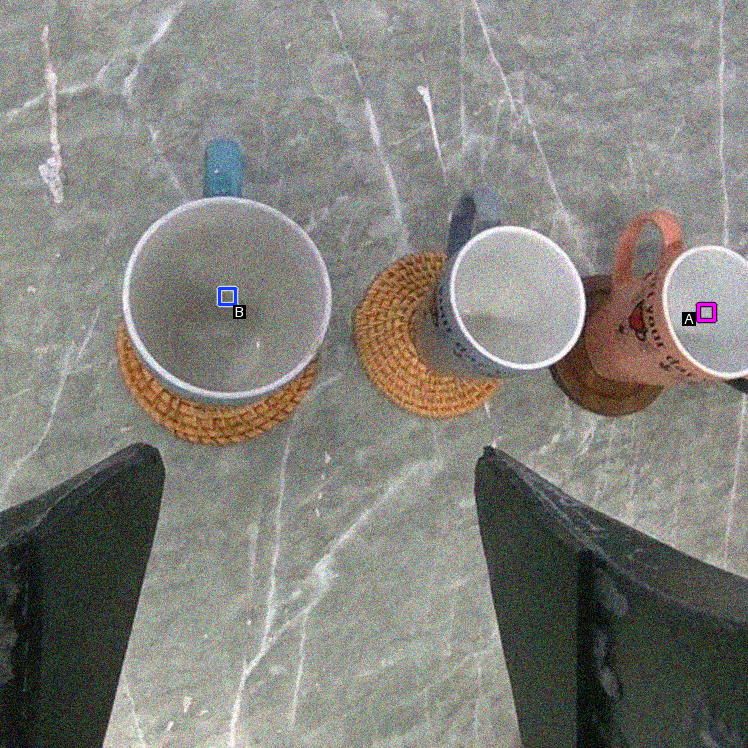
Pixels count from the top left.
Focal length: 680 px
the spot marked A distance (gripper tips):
12.1 inches
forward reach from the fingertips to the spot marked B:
7.1 inches
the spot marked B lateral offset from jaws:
2.2 inches left
